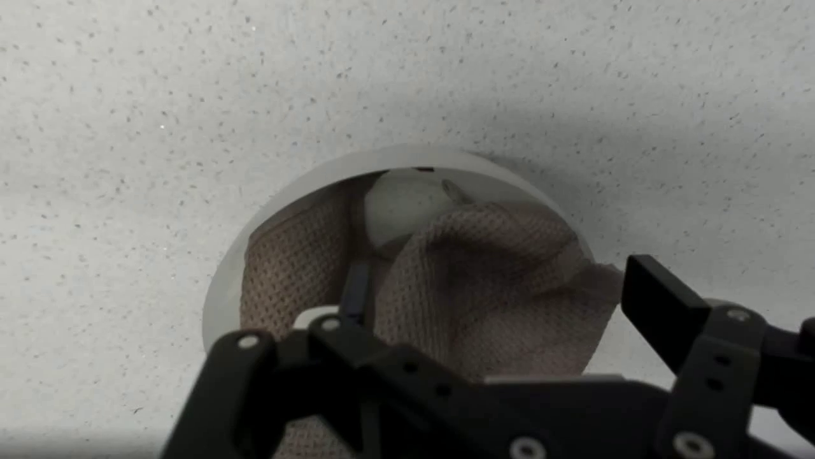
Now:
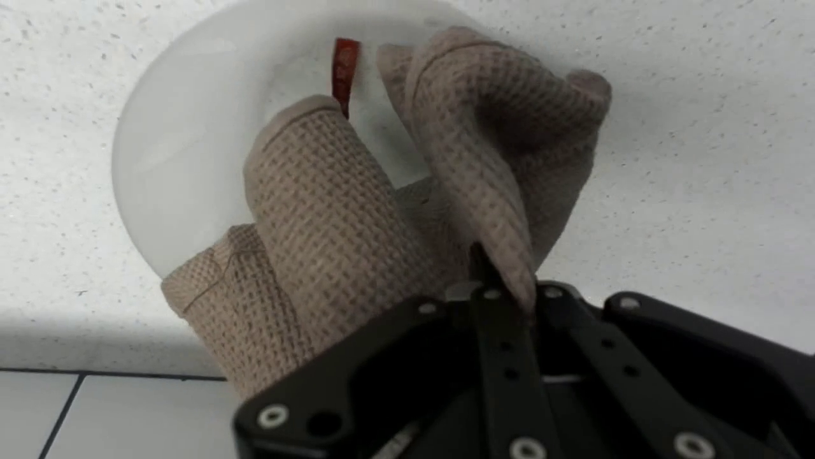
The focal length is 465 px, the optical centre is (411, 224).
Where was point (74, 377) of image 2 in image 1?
out of view
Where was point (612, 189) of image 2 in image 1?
hidden
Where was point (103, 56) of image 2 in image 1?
[181, 203]
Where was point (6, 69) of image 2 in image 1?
[98, 219]
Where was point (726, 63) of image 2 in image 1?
[728, 171]
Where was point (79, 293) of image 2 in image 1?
[134, 411]
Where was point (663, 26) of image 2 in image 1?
[667, 145]
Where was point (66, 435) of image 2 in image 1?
out of view
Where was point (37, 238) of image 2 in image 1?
[102, 361]
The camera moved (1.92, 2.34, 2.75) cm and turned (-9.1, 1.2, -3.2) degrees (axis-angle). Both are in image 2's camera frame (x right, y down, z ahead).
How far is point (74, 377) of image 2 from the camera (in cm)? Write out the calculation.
Same point in image 1: out of view, so can't triangulate
Estimated depth ≈ 40.7 cm
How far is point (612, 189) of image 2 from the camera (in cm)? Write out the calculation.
Same point in image 1: hidden, so can't triangulate
Estimated depth ≈ 33.3 cm
